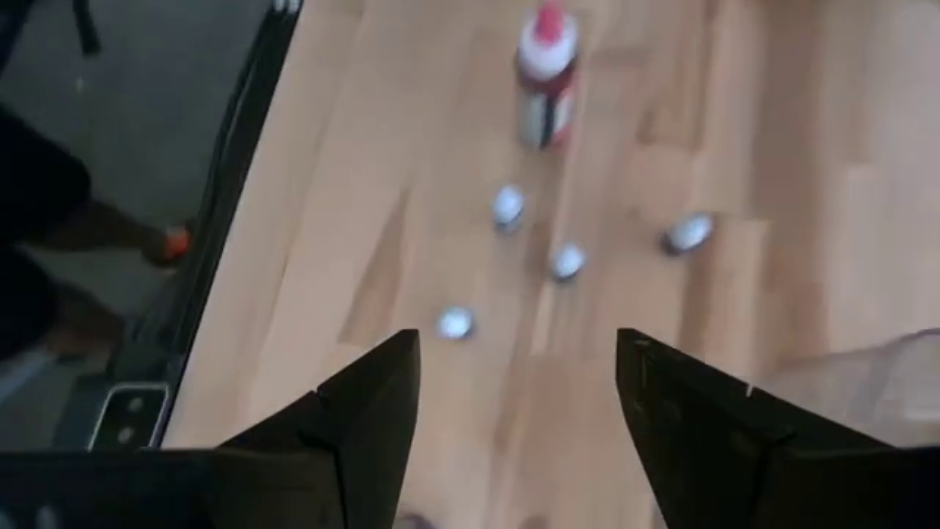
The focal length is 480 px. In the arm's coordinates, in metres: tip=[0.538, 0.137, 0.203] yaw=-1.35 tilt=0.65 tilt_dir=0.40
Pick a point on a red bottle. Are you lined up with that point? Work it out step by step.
Red bottle: pixel (547, 53)
Spot straight below the gripper: (536, 380)
Error right in the picture ≈ 0.012 m
Error up in the picture ≈ 0.156 m
Picture right, in the arm's axes = (cos(yaw), sin(yaw)) = (cos(-1.35), sin(-1.35)) = (0.219, -0.976)
Picture up, in the arm's axes = (-sin(yaw), cos(yaw)) = (0.976, 0.219)
Move = error right × picture right + error up × picture up = 0.012 × (0.219, -0.976) + 0.156 × (0.976, 0.219) = (0.155, 0.022) m
Goal = tip + move = (0.538, 0.137) + (0.155, 0.022) = (0.693, 0.159) m
Distance to move = √(0.155² + 0.022²) = 0.157 m
Lined up (within 0.02 m)? 0.157 ≥ 0.02, so no
